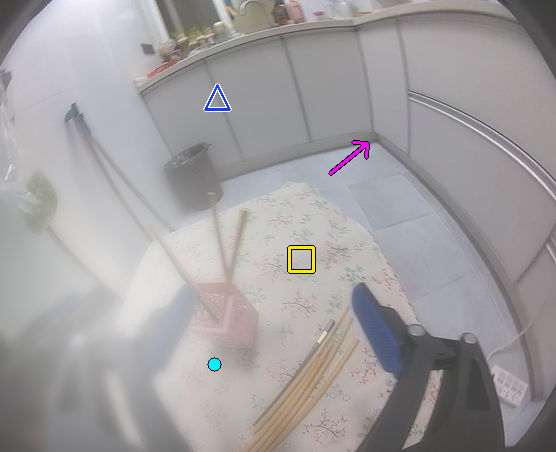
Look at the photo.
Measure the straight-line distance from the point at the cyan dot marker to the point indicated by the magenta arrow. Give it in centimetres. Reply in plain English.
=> Best guess: 136.2 cm.
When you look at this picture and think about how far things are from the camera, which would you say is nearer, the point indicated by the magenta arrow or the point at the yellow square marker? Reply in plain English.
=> The point at the yellow square marker, by the look of it.
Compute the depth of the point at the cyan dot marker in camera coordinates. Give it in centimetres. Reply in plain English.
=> It's roughly 28.9 cm from the lens.
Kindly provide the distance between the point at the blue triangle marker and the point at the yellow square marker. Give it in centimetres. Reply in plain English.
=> Just about 100.1 cm.
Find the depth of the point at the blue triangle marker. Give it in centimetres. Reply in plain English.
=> Approximately 94.6 cm.
